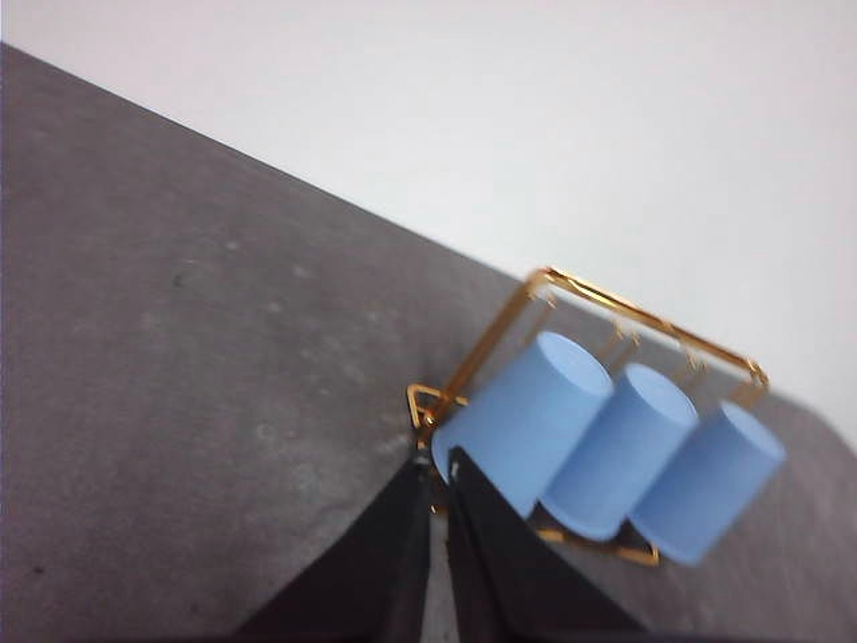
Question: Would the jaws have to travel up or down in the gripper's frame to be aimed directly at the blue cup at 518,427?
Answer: down

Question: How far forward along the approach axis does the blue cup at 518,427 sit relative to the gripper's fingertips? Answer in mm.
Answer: approximately 218 millimetres

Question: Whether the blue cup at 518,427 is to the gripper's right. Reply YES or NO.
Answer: YES

